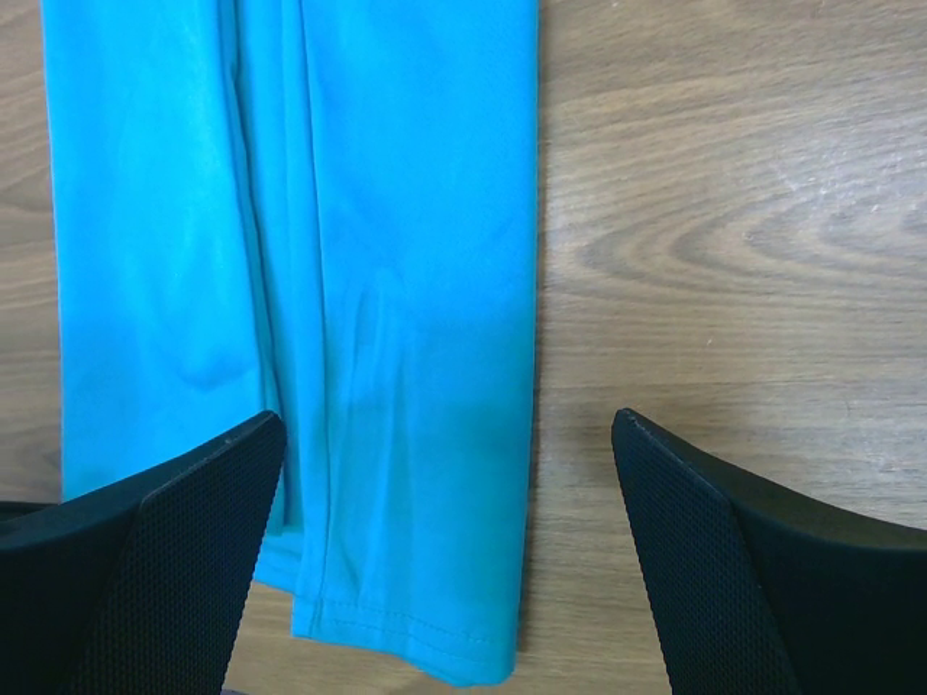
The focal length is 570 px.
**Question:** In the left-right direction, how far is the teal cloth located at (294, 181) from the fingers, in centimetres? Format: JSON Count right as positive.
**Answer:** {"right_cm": -6.0}

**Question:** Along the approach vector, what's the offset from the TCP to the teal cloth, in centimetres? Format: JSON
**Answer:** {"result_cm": 11.0}

